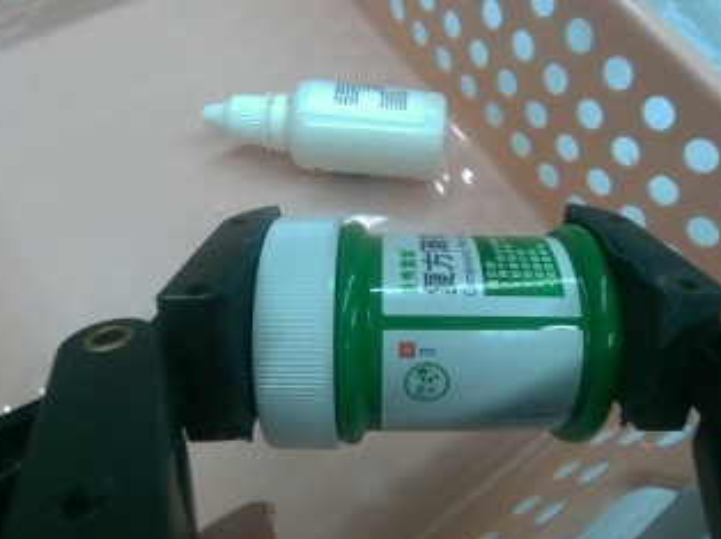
Let's figure out how wide the small white dropper bottle is. Give it in centimetres. That'd be about 3.0cm.
Say which is more distant from the camera: the small white dropper bottle or the green jar. Probably the small white dropper bottle.
Longest side of the small white dropper bottle — how long (centimetres)? Estimated 8.4cm.
